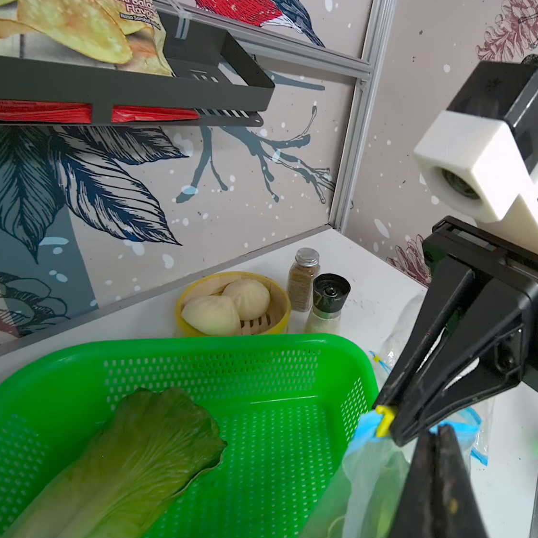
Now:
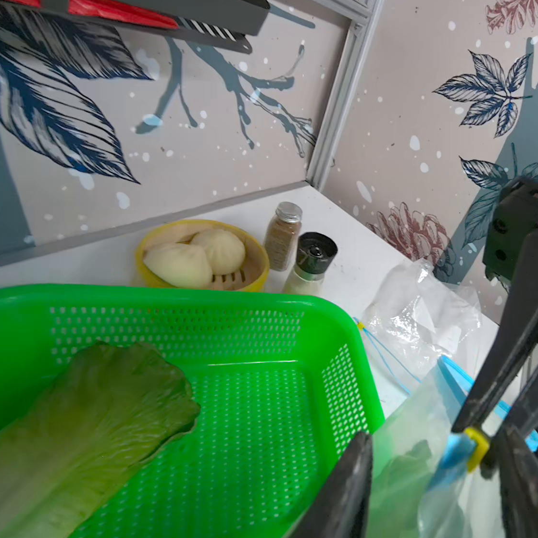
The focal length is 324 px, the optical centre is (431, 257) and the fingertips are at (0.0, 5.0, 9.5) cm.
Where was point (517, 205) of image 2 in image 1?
[437, 239]
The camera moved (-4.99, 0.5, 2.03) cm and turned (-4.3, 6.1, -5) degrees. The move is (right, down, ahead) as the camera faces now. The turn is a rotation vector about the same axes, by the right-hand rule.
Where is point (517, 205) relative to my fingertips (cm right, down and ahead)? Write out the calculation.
Match in image 1: (437, 239)
Lens distortion: small
Without the rotation = (437, 239) rotated by (4.3, -6.1, 5) degrees = (405, 213)
Disparity in x = 405 - 517 = -112 px
Pixels from centre = 405 - 431 = -26 px
Depth = (focal length × move right - pixels from centre × move ahead) / disparity = (324 × (-4.99) - (-26) × 2.03) / (-112) = (-1616.76 - (-52.78)) / (-112) = -1563.98 / (-112) = 14.0 cm
Right of the camera = (x - centre x) × depth / focal length = (517 - 431) × 14.0 / 324 = 3.7 cm
Down from the camera = (y - centre y) × depth / focal length = (205 - 257) × 14.0 / 324 = -2.2 cm
Offset = (right, down, depth) - fingertips = (3.7, -2.2, 14.0) - (0.0, 5.0, 9.5) = (3.7, -7.2, 4.5) cm
If I closed now, would that point be between the fingertips? no
